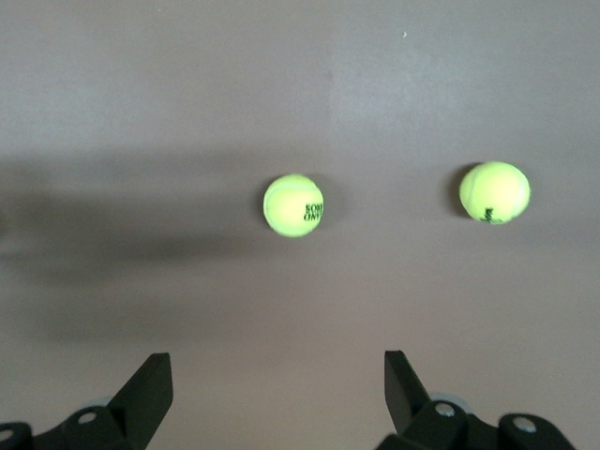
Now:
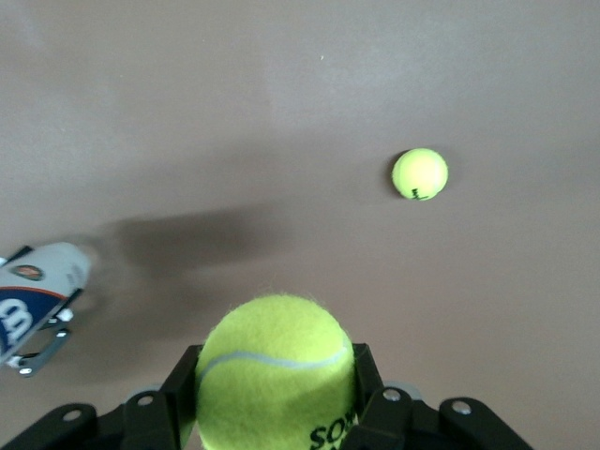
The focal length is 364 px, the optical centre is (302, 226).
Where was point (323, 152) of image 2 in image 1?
[383, 147]
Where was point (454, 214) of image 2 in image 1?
[516, 245]
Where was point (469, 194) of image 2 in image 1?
[538, 225]
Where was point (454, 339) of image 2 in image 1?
[485, 389]
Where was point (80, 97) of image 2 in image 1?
[103, 27]
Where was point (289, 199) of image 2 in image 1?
[331, 196]
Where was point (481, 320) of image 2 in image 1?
[520, 372]
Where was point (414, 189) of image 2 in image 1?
[489, 209]
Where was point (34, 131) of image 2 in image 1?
[37, 59]
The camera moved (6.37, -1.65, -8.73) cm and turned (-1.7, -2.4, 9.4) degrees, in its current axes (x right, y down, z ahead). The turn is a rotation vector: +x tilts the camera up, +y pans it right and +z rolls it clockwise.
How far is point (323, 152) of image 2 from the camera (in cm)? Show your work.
Match in image 1: (383, 147)
Lens distortion: small
With the camera's turn undone = (383, 147) rotated by (1.7, 2.4, -9.4) degrees = (385, 121)
Disparity in x = 385 - 323 = 62 px
Pixels from centre = 385 - 302 = 83 px
Depth = (focal length × move right - pixels from centre × move ahead) / disparity = (364 × 6.37 - 83 × (-8.73)) / 62 = (2318.68 - (-724.59)) / 62 = 3043.27 / 62 = 49.1 cm
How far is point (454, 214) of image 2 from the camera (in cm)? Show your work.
Match in image 1: (516, 245)
Lens distortion: small
With the camera's turn undone = (516, 245) rotated by (1.7, 2.4, -9.4) degrees = (536, 197)
Disparity in x = 536 - 454 = 82 px
Pixels from centre = 536 - 302 = 234 px
Depth = (focal length × move right - pixels from centre × move ahead) / disparity = (364 × 6.37 - 234 × (-8.73)) / 82 = (2318.68 - (-2042.82)) / 82 = 4361.5 / 82 = 53.2 cm
